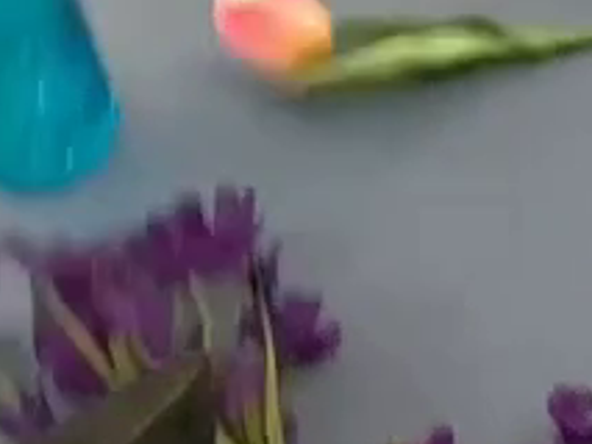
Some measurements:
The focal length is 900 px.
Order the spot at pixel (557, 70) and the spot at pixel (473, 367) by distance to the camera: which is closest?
The spot at pixel (473, 367)

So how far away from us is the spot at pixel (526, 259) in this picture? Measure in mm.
311 mm

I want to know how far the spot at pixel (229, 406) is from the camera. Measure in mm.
248 mm

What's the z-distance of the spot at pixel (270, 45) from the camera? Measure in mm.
340 mm

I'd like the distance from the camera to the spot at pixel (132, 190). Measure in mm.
343 mm

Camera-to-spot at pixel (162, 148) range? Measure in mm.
353 mm

